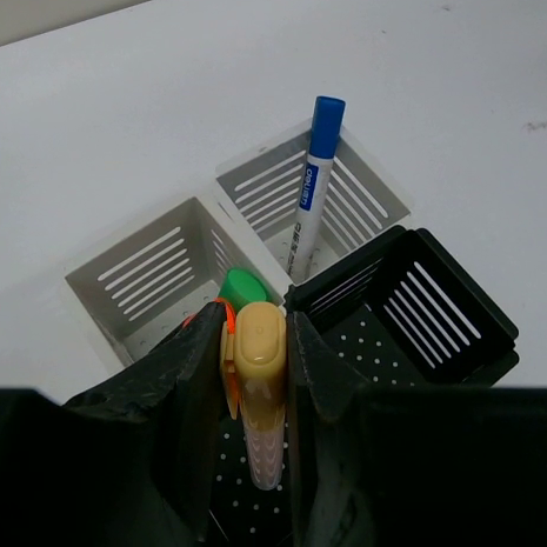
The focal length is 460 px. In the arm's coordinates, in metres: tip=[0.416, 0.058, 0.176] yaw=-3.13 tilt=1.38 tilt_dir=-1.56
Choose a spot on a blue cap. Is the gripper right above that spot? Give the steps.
Blue cap: pixel (329, 108)
Spot straight below the gripper: (255, 320)
Gap right in the picture ≈ 0.035 m
Gap up in the picture ≈ 0.137 m
Picture right, in the arm's axes = (cos(yaw), sin(yaw)) = (cos(-3.13), sin(-3.13)) = (-1.000, -0.012)
Picture up, in the arm's axes = (-sin(yaw), cos(yaw)) = (0.012, -1.000)
Move = gap right × picture right + gap up × picture up = 0.035 × (-1.000, -0.012) + 0.137 × (0.012, -1.000) = (-0.033, -0.137) m
Target = tip + move = (0.416, 0.058) + (-0.033, -0.137) = (0.383, -0.079) m
Length of the move = √((-0.033)² + (-0.137)²) = 0.141 m
Lined up (within 0.02 m)? 0.141 ≥ 0.02, so no
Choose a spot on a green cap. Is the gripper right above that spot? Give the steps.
Green cap: pixel (244, 288)
Spot straight below the gripper: (255, 320)
Gap right in the picture ≈ -0.008 m
Gap up in the picture ≈ 0.041 m
Picture right, in the arm's axes = (cos(yaw), sin(yaw)) = (cos(-3.13), sin(-3.13)) = (-1.000, -0.012)
Picture up, in the arm's axes = (-sin(yaw), cos(yaw)) = (0.012, -1.000)
Move = gap right × picture right + gap up × picture up = -0.008 × (-1.000, -0.012) + 0.041 × (0.012, -1.000) = (0.008, -0.041) m
Target = tip + move = (0.416, 0.058) + (0.008, -0.041) = (0.424, 0.017) m
Length of the move = √(0.008² + (-0.041)²) = 0.042 m
Lined up (within 0.02 m)? 0.042 ≥ 0.02, so no
